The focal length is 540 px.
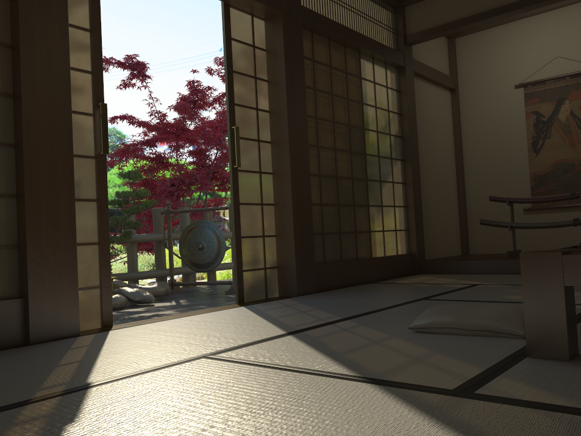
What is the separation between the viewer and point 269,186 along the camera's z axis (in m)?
4.30

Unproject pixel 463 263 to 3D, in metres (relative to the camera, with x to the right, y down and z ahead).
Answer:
(1.73, 0.46, 5.44)

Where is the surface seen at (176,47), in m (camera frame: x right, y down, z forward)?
(-2.27, -3.39, 10.71)

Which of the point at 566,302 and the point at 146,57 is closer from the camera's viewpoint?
the point at 566,302

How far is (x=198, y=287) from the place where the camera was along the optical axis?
6.82 meters

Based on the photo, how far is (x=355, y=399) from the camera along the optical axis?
4.74 ft

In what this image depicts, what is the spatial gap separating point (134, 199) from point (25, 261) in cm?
292

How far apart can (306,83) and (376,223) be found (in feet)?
5.16

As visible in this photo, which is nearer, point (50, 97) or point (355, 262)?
point (50, 97)

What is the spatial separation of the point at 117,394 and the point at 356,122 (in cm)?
400

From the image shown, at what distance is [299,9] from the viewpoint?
14.5 ft

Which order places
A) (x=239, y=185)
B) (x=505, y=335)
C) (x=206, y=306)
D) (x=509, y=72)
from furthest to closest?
(x=509, y=72), (x=206, y=306), (x=239, y=185), (x=505, y=335)

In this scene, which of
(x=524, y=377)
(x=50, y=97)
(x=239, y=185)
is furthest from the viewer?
(x=239, y=185)

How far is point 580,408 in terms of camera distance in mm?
1292

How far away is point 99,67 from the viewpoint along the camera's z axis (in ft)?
10.4

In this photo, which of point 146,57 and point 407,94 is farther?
point 146,57

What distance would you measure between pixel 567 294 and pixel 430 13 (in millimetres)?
4652

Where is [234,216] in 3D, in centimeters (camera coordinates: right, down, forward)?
(-41, -1, 396)

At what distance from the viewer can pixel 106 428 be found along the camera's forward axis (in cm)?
131

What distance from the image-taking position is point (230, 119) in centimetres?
400

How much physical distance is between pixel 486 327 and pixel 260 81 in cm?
278

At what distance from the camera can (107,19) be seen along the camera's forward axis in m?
10.0

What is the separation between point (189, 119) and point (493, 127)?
13.5ft
